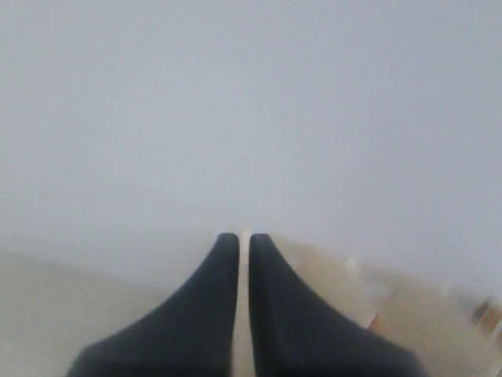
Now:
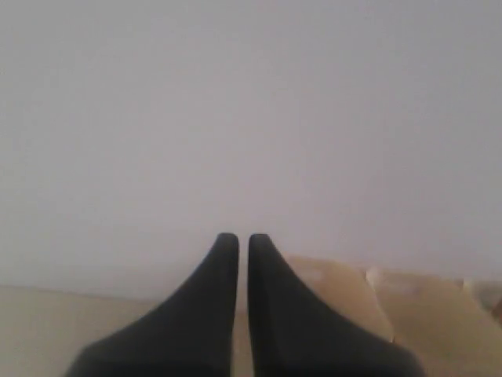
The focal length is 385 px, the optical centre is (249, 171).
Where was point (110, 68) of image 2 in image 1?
out of view
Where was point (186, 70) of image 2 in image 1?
out of view
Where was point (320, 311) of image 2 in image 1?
on the gripper
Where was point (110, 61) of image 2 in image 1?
out of view
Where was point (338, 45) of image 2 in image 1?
out of view
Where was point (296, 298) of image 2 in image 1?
on the gripper
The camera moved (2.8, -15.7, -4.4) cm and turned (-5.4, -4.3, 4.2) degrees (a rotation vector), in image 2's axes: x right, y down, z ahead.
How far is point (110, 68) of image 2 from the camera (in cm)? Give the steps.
Same point in image 1: out of view, so can't triangulate
Depth by eye ≈ 59.8 cm
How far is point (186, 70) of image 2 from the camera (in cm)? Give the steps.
Same point in image 1: out of view, so can't triangulate
Depth by eye ≈ 59.4 cm
